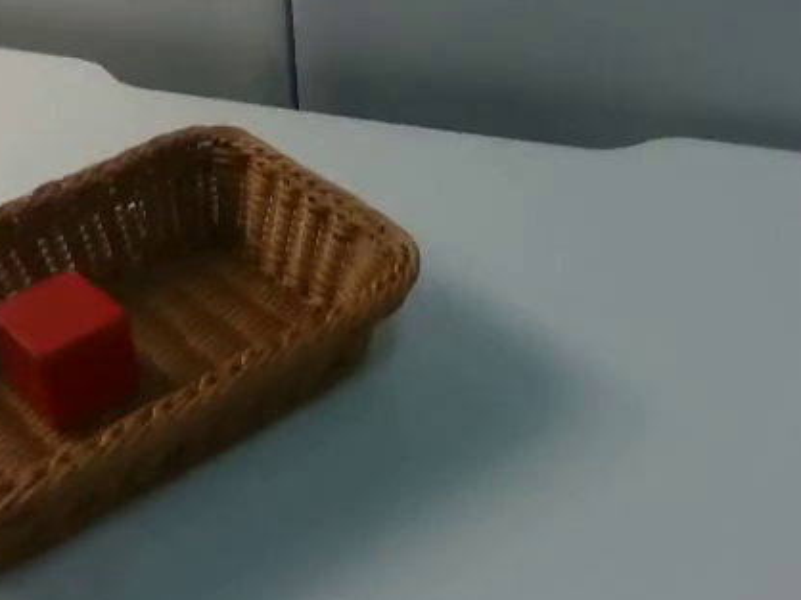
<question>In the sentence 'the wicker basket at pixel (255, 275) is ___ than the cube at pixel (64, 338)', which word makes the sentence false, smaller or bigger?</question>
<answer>smaller</answer>
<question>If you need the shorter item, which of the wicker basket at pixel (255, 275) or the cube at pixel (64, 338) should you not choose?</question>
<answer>the wicker basket</answer>
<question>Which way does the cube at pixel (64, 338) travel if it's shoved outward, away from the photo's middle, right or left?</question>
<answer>left</answer>
